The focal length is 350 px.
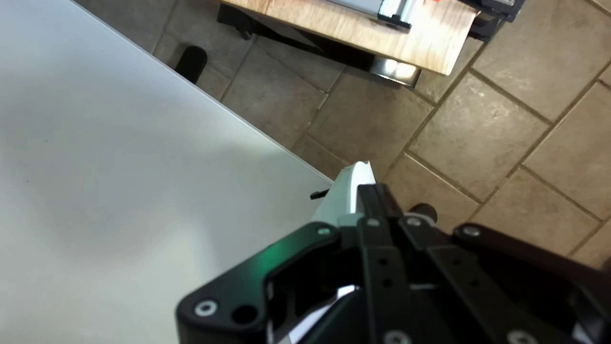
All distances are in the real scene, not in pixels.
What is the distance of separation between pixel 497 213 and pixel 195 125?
997 mm

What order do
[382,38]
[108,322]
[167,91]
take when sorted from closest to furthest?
[382,38]
[167,91]
[108,322]

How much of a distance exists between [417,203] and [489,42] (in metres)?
0.522

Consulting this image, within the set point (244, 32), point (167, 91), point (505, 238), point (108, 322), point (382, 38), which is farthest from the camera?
point (244, 32)

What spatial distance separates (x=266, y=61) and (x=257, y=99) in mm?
125

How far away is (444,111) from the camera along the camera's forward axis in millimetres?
1072

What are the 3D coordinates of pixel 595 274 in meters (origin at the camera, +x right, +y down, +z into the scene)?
(0.081, 0.029, 0.099)

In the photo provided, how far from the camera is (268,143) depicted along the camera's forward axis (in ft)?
1.519

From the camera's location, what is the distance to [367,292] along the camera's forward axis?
8.6cm

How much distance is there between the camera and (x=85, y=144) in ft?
1.731

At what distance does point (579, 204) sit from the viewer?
1.053m

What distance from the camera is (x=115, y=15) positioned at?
1202 mm

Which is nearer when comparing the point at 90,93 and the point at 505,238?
the point at 505,238

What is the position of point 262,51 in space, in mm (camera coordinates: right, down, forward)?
(-147, -388, 1131)

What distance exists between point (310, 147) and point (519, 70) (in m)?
0.657

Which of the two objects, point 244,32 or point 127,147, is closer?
point 127,147

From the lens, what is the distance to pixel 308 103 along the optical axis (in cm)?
114.0

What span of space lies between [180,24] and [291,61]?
399mm

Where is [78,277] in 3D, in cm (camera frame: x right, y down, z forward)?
(-38.2, 17.7, 58.5)

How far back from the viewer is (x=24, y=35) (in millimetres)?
512

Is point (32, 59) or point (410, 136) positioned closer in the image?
point (32, 59)

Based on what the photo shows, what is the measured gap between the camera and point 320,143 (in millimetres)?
1162

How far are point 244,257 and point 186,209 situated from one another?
111 millimetres
